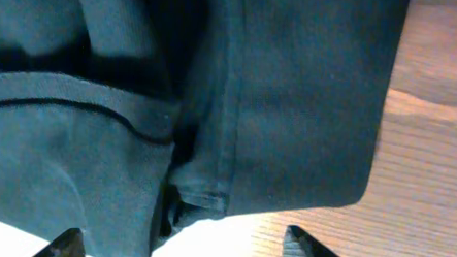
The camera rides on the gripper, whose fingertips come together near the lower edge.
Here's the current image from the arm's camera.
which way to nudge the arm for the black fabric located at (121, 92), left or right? left
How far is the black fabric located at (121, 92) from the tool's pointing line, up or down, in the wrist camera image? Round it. up 3 cm
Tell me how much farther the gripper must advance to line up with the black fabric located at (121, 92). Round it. roughly 6 cm
